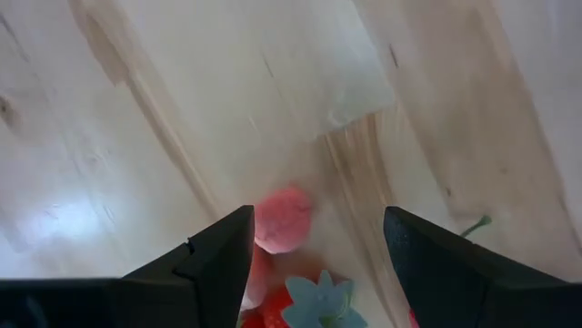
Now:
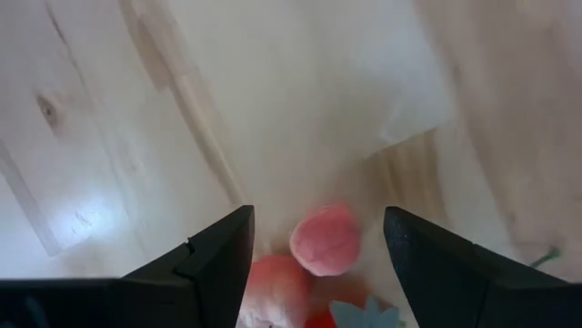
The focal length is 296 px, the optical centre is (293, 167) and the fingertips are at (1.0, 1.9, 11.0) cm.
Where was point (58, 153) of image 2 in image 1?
[17, 149]
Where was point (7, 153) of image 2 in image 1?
out of view
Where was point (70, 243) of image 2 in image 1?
[38, 239]
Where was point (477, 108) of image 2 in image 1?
[416, 93]
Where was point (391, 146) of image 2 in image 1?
[337, 128]
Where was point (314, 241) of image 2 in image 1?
[267, 222]
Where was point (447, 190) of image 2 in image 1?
[391, 167]
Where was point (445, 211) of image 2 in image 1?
[389, 186]
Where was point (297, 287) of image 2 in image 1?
[256, 266]
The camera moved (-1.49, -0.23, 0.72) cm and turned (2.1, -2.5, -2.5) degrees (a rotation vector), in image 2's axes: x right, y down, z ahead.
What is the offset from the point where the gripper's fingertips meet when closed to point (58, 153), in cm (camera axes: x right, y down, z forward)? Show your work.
Same point in image 1: (17, 149)
Lens distortion: small
With the camera's turn undone = (17, 149) rotated by (-2.1, 2.5, 2.5) degrees = (42, 149)
Parallax in x = 42 - 58 = -16 px
Pixels from centre = 42 - 293 = -251 px
Depth = (focal length · move right - pixels from centre · move ahead) / parallax = (296 · (-1.49) - (-251) · 0.72) / (-16) = (-441.04 - (-180.72)) / (-16) = -260.32 / (-16) = 16.3 cm
Right of the camera ≈ -13.2 cm
Down from the camera ≈ -0.8 cm
Offset = (right, down, depth) - fingertips = (-13.2, -0.8, 16.3) - (1.0, 1.9, 11.0) = (-14.2, -2.7, 5.3) cm
Would closing now pinch that exact spot? no
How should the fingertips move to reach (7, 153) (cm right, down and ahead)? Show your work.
Same point in image 1: out of view, so can't triangulate
Depth ≈ 16.3 cm
Right of the camera ≈ -16.0 cm
Down from the camera ≈ -0.8 cm
Offset = (right, down, depth) - fingertips = (-16.0, -0.8, 16.3) - (1.0, 1.9, 11.0) = (-17.0, -2.7, 5.3) cm
Would closing now pinch that exact spot? no
